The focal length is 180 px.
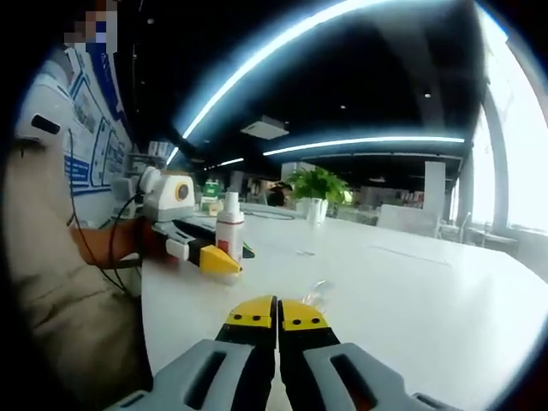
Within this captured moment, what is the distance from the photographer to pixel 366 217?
333.6 cm

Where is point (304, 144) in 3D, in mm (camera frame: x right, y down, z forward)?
(545, -1719, 4390)

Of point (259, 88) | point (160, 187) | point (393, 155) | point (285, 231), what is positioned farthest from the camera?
point (393, 155)

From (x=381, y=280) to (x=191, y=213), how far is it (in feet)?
1.103

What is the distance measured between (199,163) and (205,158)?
0.297 metres

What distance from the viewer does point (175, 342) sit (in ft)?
0.297

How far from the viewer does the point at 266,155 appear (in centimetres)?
541.9

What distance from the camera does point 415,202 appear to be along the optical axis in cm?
411.7

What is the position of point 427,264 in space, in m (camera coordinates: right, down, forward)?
(0.371, 0.135, 0.342)

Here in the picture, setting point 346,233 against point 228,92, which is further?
point 228,92

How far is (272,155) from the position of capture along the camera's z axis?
17.865 feet

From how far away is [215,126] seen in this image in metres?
3.939

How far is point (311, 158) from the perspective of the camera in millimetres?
5361

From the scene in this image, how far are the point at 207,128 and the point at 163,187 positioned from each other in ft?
15.392

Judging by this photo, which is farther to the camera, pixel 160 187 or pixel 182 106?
pixel 182 106

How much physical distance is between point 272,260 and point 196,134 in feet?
17.058

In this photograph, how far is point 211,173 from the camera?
17.612 feet

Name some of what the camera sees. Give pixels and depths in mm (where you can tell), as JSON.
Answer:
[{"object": "beige sleeve", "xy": [61, 282]}, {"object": "potted plant", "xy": [318, 187], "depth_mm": 957}, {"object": "bottle", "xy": [229, 227], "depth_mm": 202}]
